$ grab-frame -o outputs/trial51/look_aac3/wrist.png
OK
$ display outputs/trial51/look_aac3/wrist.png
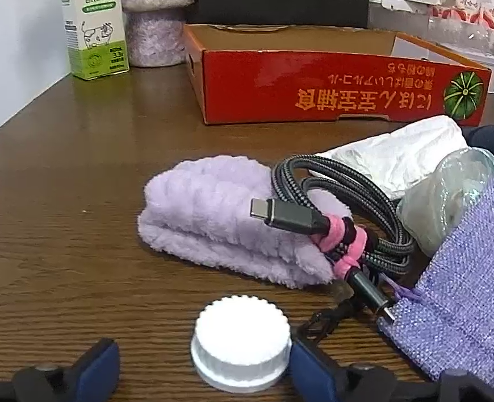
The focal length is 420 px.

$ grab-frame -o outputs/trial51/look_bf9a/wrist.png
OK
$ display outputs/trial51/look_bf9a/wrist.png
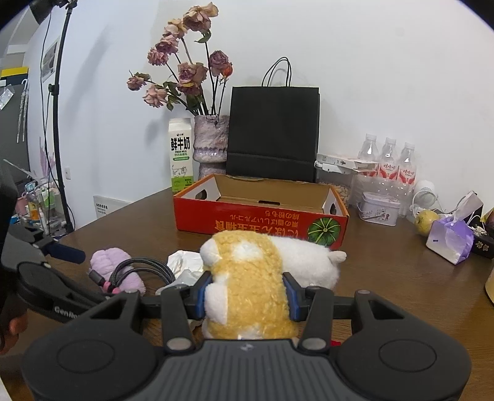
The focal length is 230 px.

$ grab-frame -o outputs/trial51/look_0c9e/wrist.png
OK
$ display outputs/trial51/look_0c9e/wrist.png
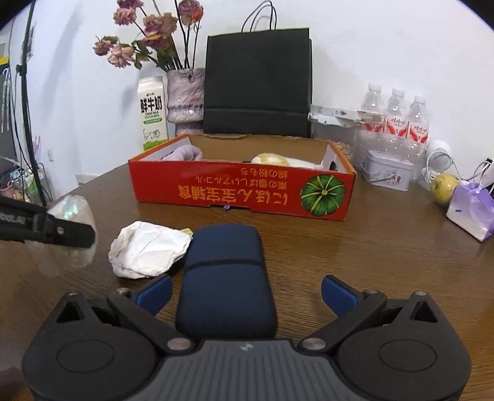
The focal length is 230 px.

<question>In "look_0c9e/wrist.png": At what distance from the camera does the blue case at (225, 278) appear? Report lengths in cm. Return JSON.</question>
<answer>{"result_cm": 16.8}</answer>
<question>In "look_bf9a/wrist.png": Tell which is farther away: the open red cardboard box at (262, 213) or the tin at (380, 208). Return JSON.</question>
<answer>{"result": "tin"}</answer>
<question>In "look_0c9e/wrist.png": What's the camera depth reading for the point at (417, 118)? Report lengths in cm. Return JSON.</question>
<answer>{"result_cm": 39.7}</answer>
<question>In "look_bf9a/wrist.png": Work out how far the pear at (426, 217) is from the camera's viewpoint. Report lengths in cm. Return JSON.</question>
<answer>{"result_cm": 43.8}</answer>
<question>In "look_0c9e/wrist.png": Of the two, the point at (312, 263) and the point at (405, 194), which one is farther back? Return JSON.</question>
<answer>{"result": "point at (405, 194)"}</answer>
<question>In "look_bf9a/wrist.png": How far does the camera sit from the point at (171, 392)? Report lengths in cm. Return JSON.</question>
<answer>{"result_cm": 3.8}</answer>
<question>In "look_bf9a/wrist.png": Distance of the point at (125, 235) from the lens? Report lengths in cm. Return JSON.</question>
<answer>{"result_cm": 42.6}</answer>
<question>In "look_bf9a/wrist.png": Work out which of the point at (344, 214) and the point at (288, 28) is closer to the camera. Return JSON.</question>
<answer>{"result": "point at (344, 214)"}</answer>
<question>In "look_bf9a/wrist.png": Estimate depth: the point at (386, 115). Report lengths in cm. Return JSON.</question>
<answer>{"result_cm": 53.0}</answer>
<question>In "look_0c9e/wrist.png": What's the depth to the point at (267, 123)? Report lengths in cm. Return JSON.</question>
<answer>{"result_cm": 47.8}</answer>
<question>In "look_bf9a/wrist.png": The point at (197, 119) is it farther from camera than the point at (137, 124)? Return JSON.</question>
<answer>{"result": false}</answer>
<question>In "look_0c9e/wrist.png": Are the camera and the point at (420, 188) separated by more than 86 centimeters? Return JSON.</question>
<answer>{"result": false}</answer>
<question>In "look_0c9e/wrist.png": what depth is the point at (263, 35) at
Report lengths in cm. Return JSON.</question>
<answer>{"result_cm": 37.8}</answer>
